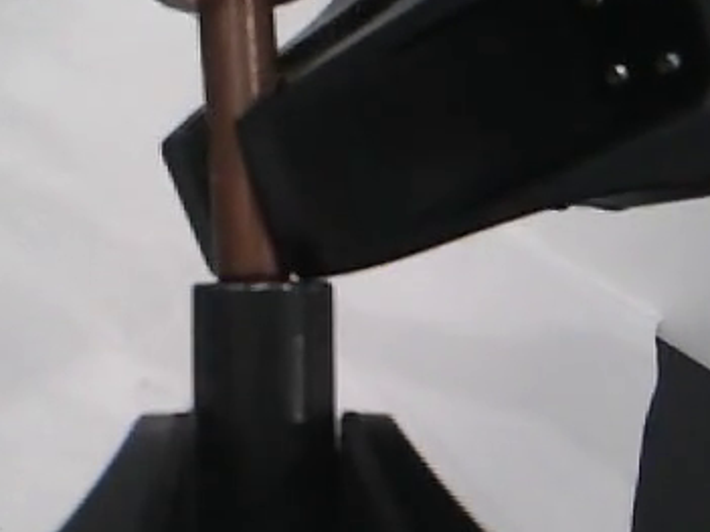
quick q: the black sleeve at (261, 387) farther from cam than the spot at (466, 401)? no
